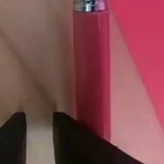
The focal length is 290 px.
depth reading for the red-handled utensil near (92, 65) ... 4 in
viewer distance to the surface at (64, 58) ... 4 in
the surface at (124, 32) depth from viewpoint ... 4 in
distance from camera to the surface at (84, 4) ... 4 in
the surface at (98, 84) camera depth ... 4 in
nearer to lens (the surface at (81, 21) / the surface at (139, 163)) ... the surface at (139, 163)
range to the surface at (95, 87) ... 4 in
